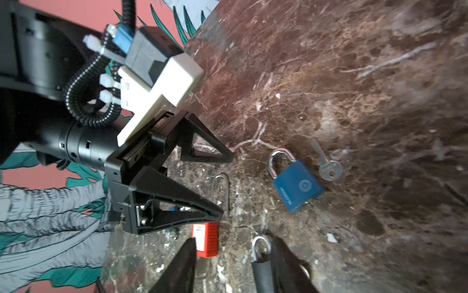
Moving the blue padlock at (296, 187) horizontally to reach the red padlock at (206, 238): right or left?
A: left B: right
A
Taking the red padlock at (206, 238) as the fixed target, in which direction, right or left, must the loose silver key at (326, 165) travel within the frame?
A: right B: left
B
Is the gripper to the right of the grey padlock at (260, 268)?
A: Yes B: No
B
Picture-wise, is the blue padlock at (296, 187) up or down from the red padlock at (206, 238)?
A: down B: up
B
In the photo, compared with the grey padlock at (260, 268), is the loose silver key at (326, 165) down or up?
A: down B: up
B
